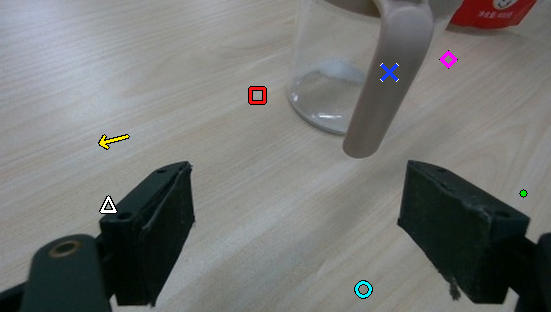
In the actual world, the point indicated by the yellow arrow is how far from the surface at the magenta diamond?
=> approximately 283 millimeters
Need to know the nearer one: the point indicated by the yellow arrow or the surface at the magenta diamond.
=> the point indicated by the yellow arrow
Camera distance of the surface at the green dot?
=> approximately 166 millimeters
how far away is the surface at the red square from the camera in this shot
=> approximately 201 millimeters
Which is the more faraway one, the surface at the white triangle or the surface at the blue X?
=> the surface at the white triangle
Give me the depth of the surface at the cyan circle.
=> approximately 126 millimeters
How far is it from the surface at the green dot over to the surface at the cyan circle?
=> approximately 121 millimeters
